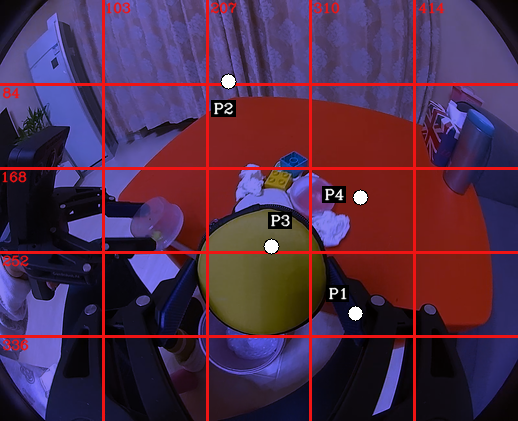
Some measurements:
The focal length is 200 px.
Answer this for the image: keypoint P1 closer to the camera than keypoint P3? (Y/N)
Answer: Y.
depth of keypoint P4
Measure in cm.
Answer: 26.8 cm.
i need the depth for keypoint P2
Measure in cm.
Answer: 108.8 cm.
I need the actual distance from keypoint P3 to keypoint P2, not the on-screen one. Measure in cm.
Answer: 132.1 cm.
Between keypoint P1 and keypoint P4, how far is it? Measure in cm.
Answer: 23.7 cm.
